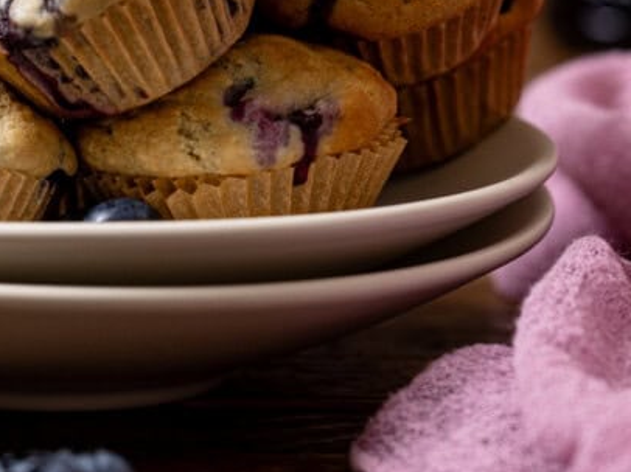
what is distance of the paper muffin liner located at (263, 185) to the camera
It's roughly 64.3cm from the lens.
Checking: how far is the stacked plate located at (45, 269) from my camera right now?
Somewhere near 61.3cm.
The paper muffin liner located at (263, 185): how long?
Roughly 6.5cm at its longest.
